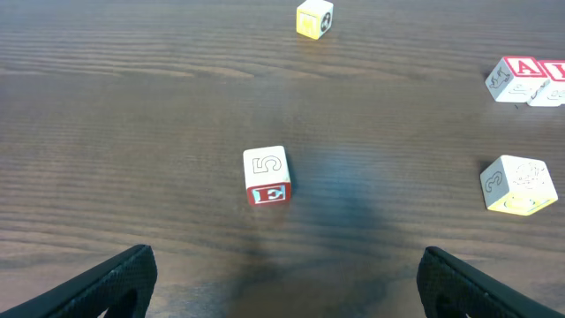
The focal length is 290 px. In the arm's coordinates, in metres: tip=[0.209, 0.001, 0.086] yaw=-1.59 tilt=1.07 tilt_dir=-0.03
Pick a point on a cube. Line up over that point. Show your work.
Cube: at (314, 18)
Going straight down, the gripper lands at: (281, 306)
Offset right in the picture ~ 0.034 m
Offset up in the picture ~ 0.279 m
Picture right, in the arm's axes = (cos(yaw), sin(yaw)) = (cos(-1.59), sin(-1.59)) = (-0.019, -1.000)
Picture up, in the arm's axes = (-sin(yaw), cos(yaw)) = (1.000, -0.019)
Move = offset right * picture right + offset up * picture up = 0.034 * (-0.019, -1.000) + 0.279 * (1.000, -0.019) = (0.278, -0.039) m
New position = tip + move = (0.209, 0.001) + (0.278, -0.039) = (0.487, -0.038) m
Distance to move = sqrt(0.278**2 + (-0.039)**2) = 0.281 m
Lined up already (within 0.02 m)? 0.281 >= 0.02, so no
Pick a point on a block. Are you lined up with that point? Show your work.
Block: at (518, 190)
Going straight down, the gripper lands at: (281, 306)
Offset right in the picture ~ 0.158 m
Offset up in the picture ~ 0.066 m
Picture right, in the arm's axes = (cos(yaw), sin(yaw)) = (cos(-1.59), sin(-1.59)) = (-0.019, -1.000)
Picture up, in the arm's axes = (-sin(yaw), cos(yaw)) = (1.000, -0.019)
Move = offset right * picture right + offset up * picture up = 0.158 * (-0.019, -1.000) + 0.066 * (1.000, -0.019) = (0.063, -0.159) m
New position = tip + move = (0.209, 0.001) + (0.063, -0.159) = (0.272, -0.158) m
Distance to move = sqrt(0.063**2 + (-0.159)**2) = 0.171 m
Lined up (within 0.02 m)? 0.171 >= 0.02, so no
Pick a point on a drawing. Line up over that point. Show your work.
Drawing: at (495, 179)
Going straight down, the gripper lands at: (281, 306)
Offset right in the picture ~ 0.154 m
Offset up in the picture ~ 0.080 m
Picture right, in the arm's axes = (cos(yaw), sin(yaw)) = (cos(-1.59), sin(-1.59)) = (-0.019, -1.000)
Picture up, in the arm's axes = (-sin(yaw), cos(yaw)) = (1.000, -0.019)
Move = offset right * picture right + offset up * picture up = 0.154 * (-0.019, -1.000) + 0.080 * (1.000, -0.019) = (0.077, -0.156) m
New position = tip + move = (0.209, 0.001) + (0.077, -0.156) = (0.286, -0.155) m
Distance to move = sqrt(0.077**2 + (-0.156)**2) = 0.174 m
Lined up already (within 0.02 m)? 0.174 >= 0.02, so no
